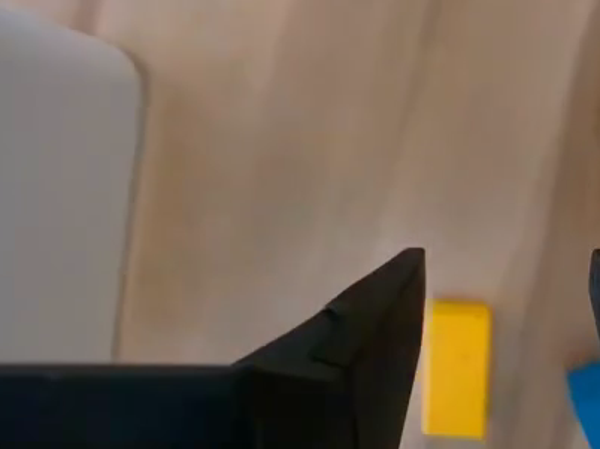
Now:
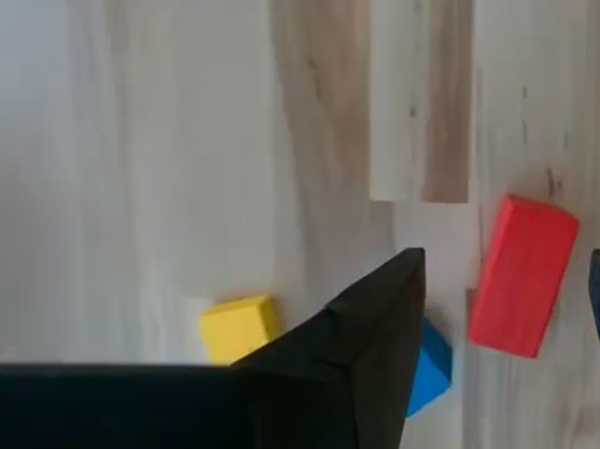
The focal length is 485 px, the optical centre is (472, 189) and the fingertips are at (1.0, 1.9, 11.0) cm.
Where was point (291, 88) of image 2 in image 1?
[574, 126]
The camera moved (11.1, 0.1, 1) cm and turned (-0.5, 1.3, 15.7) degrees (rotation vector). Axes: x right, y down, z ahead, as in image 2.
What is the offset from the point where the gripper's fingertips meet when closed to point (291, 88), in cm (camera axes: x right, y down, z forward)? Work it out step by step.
Match in image 1: (574, 126)
Lens distortion: small
Without the rotation = (574, 126) rotated by (0.5, -1.3, -15.7) degrees = (542, 98)
Shift in x = 542 − 291 = 251 px
Pixels from centre = 542 − 472 = 70 px
Depth = (focal length × move right − pixels from centre × move ahead) ÷ shift = (485 × 11.1 − 70 × 1) ÷ 251 = (5383.5 − 70) ÷ 251 = 5313.5 ÷ 251 = 21.2 cm
Right of the camera = (x − centre x) × depth ÷ focal length = (291 − 472) × 21.2 ÷ 485 = -7.9 cm
Down from the camera = (y − centre y) × depth ÷ focal length = (88 − 189) × 21.2 ÷ 485 = -4.4 cm
From the fingertips = (right, down, depth) − fingertips = (-7.9, -4.4, 21.2) − (1.0, 1.9, 11.0) = (-8.9, -6.3, 10.2) cm
Would the fingertips close on that exact spot? no
